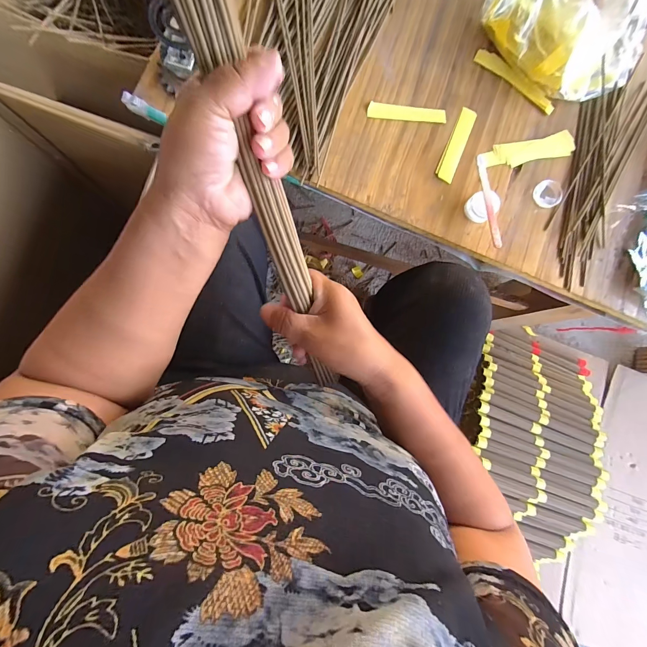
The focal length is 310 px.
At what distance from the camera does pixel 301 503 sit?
0.539ft

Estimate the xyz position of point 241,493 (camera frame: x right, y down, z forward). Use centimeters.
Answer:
(-4.2, 8.6, 15.6)

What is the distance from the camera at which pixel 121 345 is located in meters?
0.22

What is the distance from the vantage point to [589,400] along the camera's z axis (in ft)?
2.49

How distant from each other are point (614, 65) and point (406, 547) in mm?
677

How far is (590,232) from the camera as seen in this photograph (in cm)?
43.4

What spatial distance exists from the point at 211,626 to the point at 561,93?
657 mm

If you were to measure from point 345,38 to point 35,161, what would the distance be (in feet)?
1.70

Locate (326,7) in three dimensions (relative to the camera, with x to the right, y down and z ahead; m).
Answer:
(0.004, -0.421, 0.410)

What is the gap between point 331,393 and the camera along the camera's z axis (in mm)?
361

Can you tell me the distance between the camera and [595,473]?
2.219 feet

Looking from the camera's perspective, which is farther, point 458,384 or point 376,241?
point 376,241

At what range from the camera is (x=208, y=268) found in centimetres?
23.9

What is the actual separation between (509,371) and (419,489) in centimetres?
64.2

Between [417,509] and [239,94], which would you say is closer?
[239,94]

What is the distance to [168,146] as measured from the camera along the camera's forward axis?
0.601 feet

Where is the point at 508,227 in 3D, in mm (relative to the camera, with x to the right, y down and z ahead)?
(256, -133, 426)

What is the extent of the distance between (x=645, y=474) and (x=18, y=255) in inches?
61.12

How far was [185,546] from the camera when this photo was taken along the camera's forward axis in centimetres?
12.6

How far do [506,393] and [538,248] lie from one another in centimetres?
41.0

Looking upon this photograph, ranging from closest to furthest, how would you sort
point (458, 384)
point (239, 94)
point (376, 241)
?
point (239, 94)
point (458, 384)
point (376, 241)

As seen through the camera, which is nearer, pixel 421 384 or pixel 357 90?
pixel 421 384

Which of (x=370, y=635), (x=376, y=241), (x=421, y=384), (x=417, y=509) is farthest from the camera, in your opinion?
(x=376, y=241)
